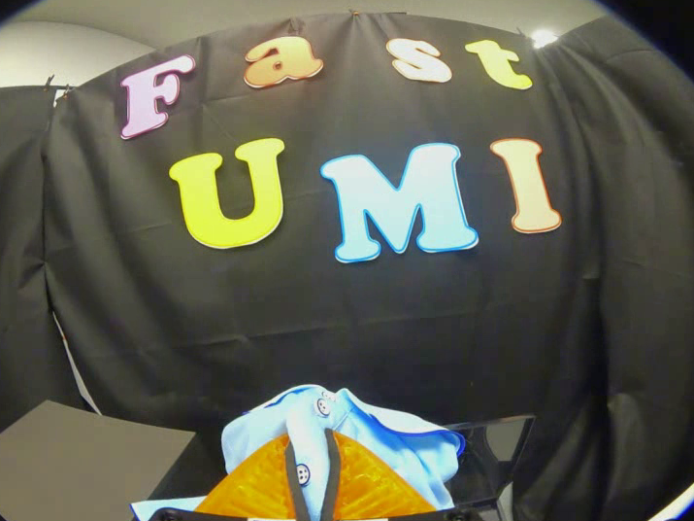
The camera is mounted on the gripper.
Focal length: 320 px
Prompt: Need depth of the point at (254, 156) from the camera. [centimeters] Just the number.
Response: 78

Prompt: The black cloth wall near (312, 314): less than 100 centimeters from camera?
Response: yes

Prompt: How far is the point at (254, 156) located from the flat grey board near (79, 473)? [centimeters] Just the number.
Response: 85

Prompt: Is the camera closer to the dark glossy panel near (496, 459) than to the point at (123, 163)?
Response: yes

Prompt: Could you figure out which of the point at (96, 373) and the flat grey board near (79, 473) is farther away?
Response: point at (96, 373)

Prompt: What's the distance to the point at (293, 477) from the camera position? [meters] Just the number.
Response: 0.08

